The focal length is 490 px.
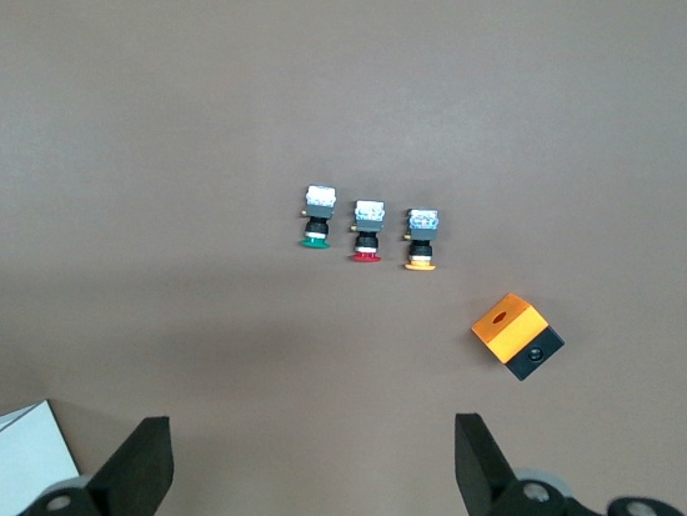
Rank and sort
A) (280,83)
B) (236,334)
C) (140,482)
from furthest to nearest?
(236,334) > (280,83) > (140,482)

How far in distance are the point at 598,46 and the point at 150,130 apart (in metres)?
0.58

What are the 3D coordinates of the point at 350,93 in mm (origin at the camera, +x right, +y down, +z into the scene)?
(9, -209, 608)

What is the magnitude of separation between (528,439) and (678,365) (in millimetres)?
228

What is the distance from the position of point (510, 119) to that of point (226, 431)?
566 millimetres

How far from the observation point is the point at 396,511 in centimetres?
69.3

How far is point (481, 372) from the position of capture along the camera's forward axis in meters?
0.66

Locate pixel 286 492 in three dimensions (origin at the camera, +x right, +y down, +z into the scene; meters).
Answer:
(-0.080, 0.332, 0.688)

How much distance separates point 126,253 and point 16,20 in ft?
1.04

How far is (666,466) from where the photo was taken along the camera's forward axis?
68.3 centimetres

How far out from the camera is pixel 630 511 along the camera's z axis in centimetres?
9.7

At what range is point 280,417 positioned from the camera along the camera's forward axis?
2.203 feet

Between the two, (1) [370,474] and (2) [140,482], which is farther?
(1) [370,474]

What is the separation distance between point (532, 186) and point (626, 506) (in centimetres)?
57.9

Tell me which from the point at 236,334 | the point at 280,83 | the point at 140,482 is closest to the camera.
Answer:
the point at 140,482

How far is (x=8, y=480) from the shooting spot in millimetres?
558

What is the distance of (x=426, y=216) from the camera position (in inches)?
23.90

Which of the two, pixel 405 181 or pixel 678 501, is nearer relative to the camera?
pixel 405 181

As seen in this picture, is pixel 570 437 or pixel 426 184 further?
pixel 570 437

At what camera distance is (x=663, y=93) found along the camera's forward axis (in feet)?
1.99

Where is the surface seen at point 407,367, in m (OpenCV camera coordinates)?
(0.088, 0.150, 0.662)

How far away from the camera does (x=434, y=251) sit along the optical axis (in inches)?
25.15

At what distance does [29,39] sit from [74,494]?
0.68 m
